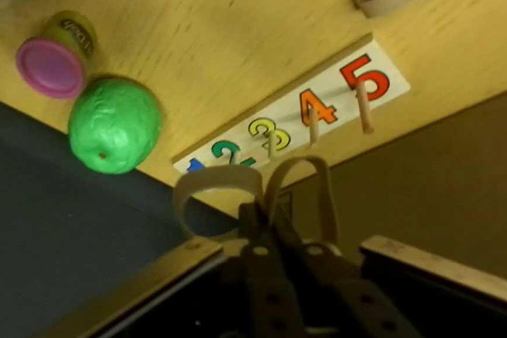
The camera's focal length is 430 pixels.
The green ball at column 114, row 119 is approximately seven centimetres in width.
